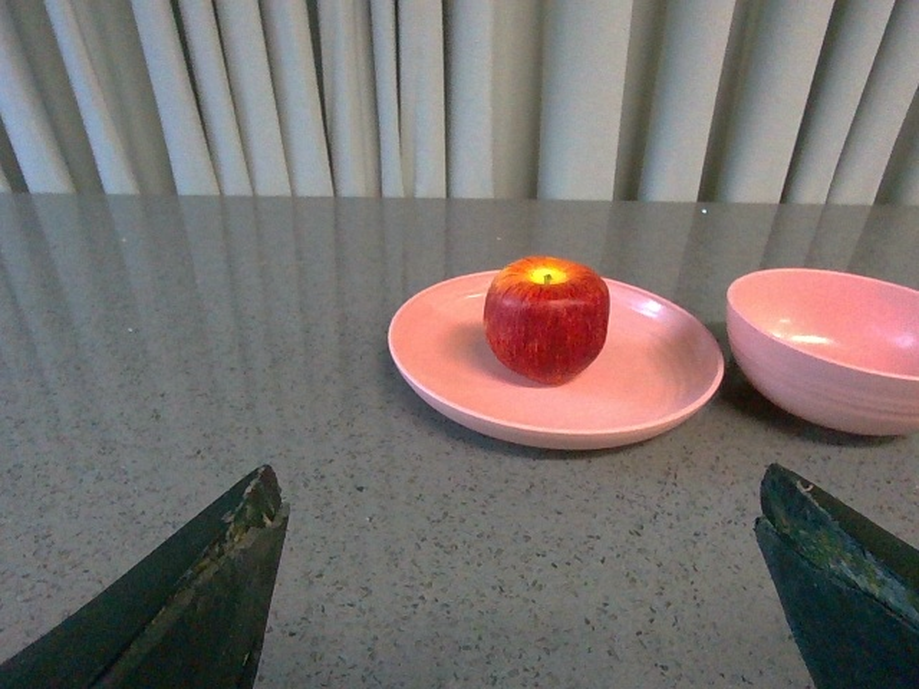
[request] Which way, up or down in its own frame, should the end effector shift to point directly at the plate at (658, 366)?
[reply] Down
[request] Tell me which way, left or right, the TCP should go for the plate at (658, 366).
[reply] Right
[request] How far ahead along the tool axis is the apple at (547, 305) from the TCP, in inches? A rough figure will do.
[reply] 8 inches
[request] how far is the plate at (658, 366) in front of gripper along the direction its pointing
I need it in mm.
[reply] 222 millimeters
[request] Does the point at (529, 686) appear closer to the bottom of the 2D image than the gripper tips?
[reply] Yes
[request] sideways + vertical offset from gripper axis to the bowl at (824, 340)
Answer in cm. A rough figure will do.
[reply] Right by 23 centimeters; down by 11 centimeters
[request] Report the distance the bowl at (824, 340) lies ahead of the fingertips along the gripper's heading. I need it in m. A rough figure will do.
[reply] 0.25 meters
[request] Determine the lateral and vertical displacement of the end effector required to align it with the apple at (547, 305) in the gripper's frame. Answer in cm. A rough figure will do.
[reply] Right by 4 centimeters; down by 6 centimeters
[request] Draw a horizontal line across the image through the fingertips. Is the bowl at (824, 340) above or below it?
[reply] Above
